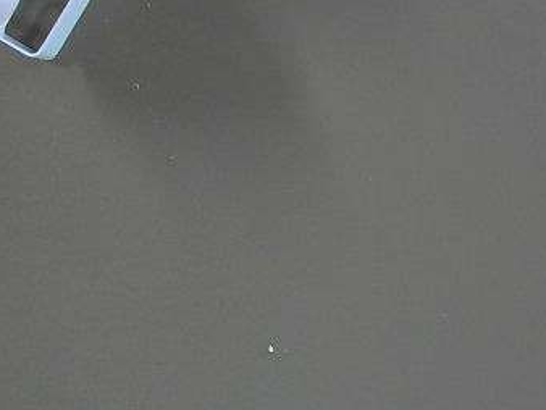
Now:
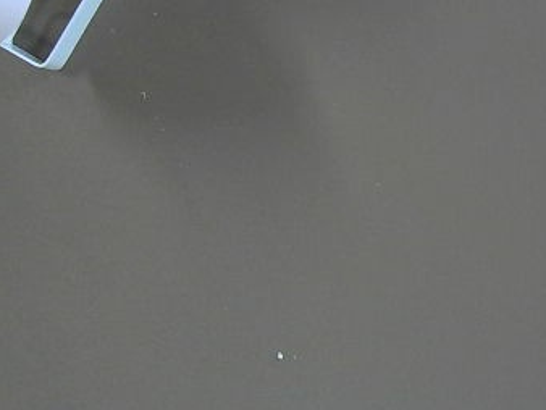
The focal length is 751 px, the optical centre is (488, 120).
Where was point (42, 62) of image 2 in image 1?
[34, 51]
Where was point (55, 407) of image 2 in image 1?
[44, 398]
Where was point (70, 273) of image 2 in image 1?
[60, 264]
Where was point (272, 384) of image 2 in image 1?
[262, 377]
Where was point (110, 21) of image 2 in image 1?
[104, 11]
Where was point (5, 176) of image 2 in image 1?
out of view
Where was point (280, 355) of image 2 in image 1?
[270, 349]
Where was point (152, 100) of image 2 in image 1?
[145, 91]
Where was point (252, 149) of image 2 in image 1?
[245, 141]
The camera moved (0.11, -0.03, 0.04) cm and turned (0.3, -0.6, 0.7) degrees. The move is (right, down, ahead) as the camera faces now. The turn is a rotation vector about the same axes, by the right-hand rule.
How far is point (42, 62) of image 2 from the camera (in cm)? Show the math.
Same point in image 1: (34, 51)
Lens distortion: small
Without the rotation = (34, 51) rotated by (-0.3, 0.6, -0.7) degrees = (44, 61)
Parallax in x = 44 − 42 = 2 px, too small to triangulate
Depth ≈ 38.6 cm
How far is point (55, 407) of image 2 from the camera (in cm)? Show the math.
Same point in image 1: (44, 398)
Lens distortion: small
Without the rotation = (44, 398) rotated by (-0.3, 0.6, -0.7) degrees = (57, 406)
Parallax in x = 57 − 55 = 2 px, too small to triangulate
Depth ≈ 37.9 cm
